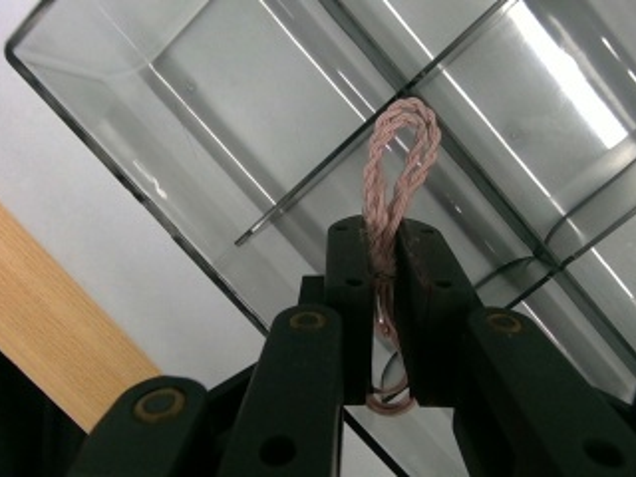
### How much distance separates the camera from point (450,203)?
0.129 m.

### Camera-to-point (100,177) range?
0.143 m.

### Need the closer of point (52,440) and the tray divider at (336,158) to the camera.
The tray divider at (336,158).

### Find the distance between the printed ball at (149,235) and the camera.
No printed ball visible.

